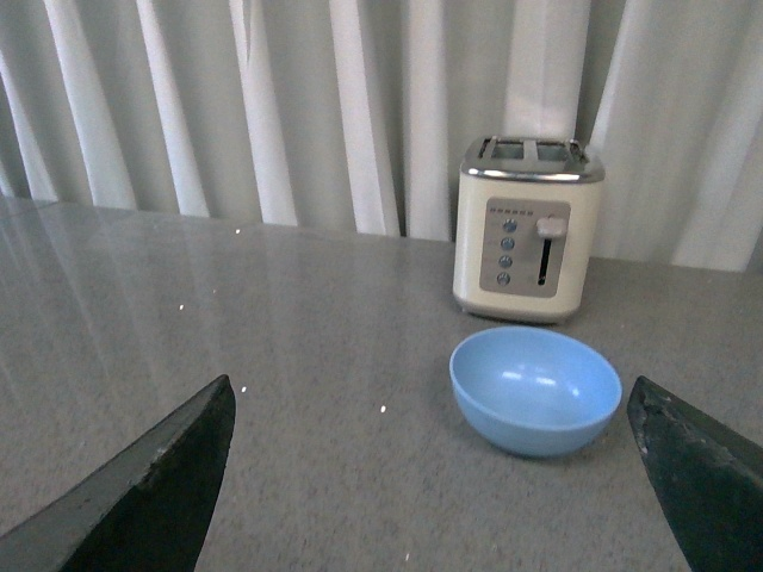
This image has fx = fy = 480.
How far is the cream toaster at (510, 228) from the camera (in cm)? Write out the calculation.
Actual size ≈ 14.4 cm
Edges: (457, 225), (593, 234)
Size in the image = √((593 - 457)² + (234 - 225)²) = 136 px
Distance from the camera = focal length · actual size / size in the image = 480 · 14.4 / 136 = 50.8 cm
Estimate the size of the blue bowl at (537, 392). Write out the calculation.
Actual size ≈ 12.3 cm
Edges: (454, 391), (621, 391)
Size in the image = 621 - 454 = 167 px
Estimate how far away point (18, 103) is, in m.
0.843
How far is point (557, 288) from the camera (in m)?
0.520
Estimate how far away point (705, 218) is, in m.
0.673
